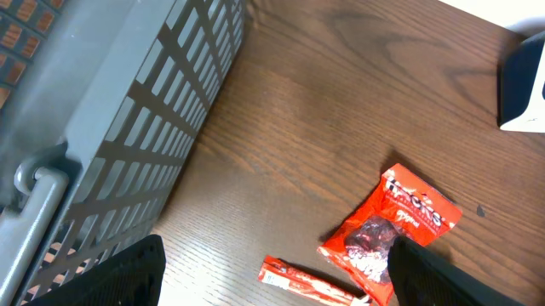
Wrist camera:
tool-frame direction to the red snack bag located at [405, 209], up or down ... down
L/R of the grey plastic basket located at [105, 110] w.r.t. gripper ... left
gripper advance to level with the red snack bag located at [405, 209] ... 21.0 cm
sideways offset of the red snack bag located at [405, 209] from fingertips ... 16.5 cm right
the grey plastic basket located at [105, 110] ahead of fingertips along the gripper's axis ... 4.3 cm
